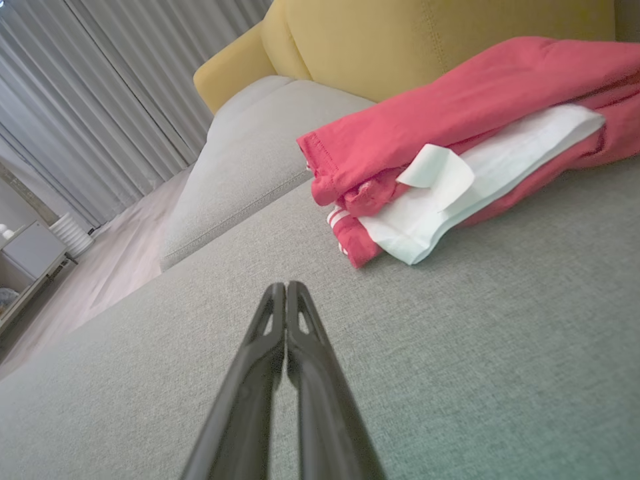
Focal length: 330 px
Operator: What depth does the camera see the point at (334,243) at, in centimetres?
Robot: 26.4 centimetres
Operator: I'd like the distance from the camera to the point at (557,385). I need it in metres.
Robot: 0.132 metres
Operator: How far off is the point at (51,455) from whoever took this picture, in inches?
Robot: 8.7 inches
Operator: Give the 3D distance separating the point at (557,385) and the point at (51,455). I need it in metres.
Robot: 0.338 metres
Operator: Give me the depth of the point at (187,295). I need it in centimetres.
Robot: 31.3 centimetres
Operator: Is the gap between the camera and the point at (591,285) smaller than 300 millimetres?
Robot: yes
